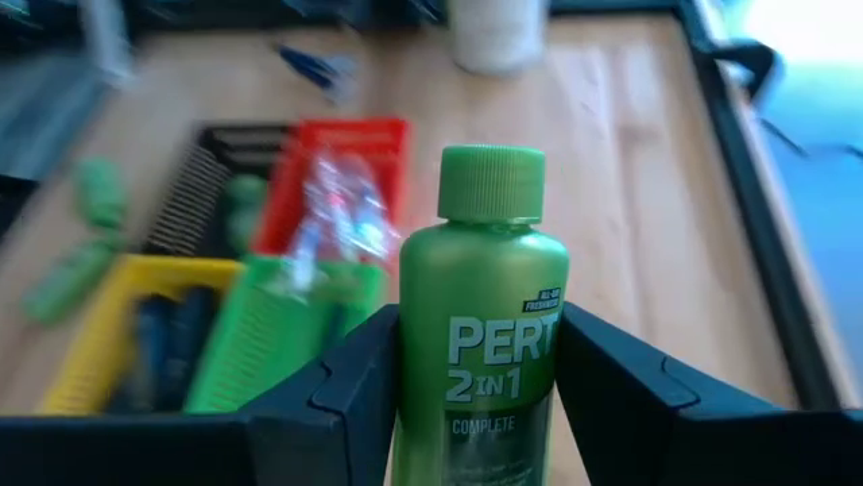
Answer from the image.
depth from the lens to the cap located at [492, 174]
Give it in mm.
86 mm
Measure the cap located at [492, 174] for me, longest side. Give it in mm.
21 mm
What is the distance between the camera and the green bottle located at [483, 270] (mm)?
82 mm
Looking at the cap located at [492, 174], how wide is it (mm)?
15 mm
